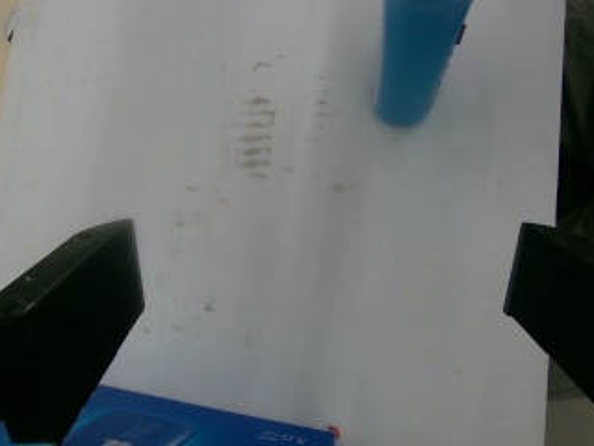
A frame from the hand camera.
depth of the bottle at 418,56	227 millimetres.
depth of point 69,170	363 millimetres.
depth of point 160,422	281 millimetres.
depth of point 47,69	380 millimetres.
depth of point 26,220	362 millimetres.
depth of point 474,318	302 millimetres.
